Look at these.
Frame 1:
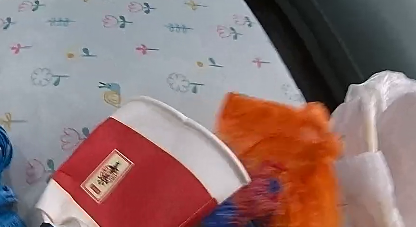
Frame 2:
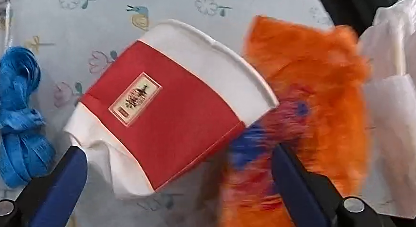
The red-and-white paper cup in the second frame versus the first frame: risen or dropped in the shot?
risen
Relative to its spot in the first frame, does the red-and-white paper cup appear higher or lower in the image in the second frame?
higher
